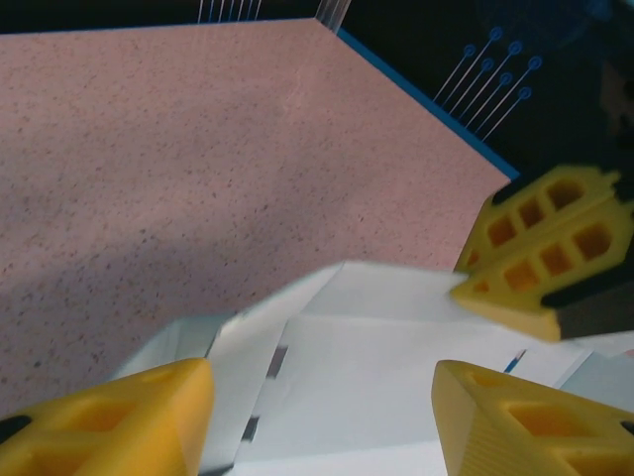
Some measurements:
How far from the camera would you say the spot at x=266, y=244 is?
Roughly 32.9 cm
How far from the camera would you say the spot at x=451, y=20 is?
Roughly 61.0 cm
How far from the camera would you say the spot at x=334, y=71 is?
Roughly 58.1 cm
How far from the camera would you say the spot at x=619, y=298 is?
Roughly 11.2 cm
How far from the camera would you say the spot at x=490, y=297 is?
Roughly 13.6 cm
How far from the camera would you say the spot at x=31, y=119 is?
Roughly 31.3 cm
